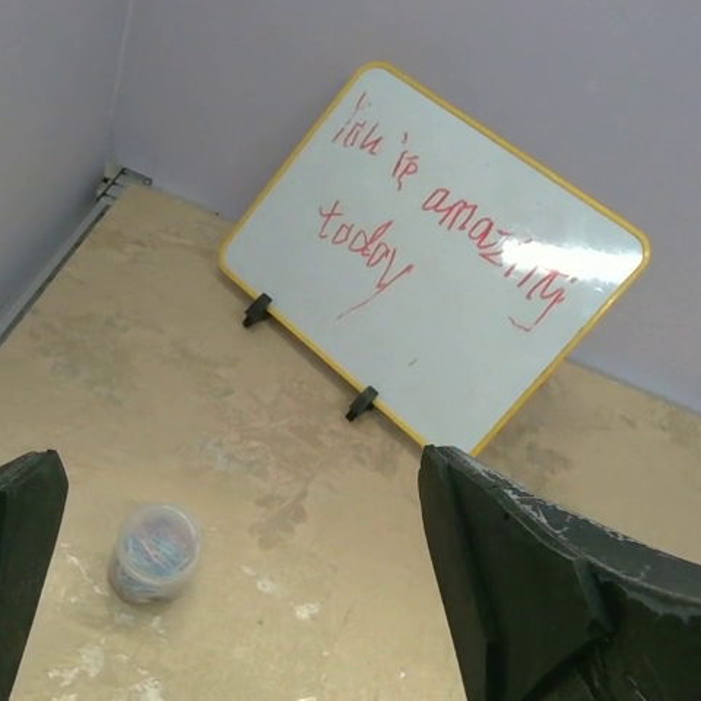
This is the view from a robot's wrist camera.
The distance between the lens and the jar at (152, 552) is forty-five centimetres.
From the image, the width of the jar at (152, 552) is estimated at five centimetres.
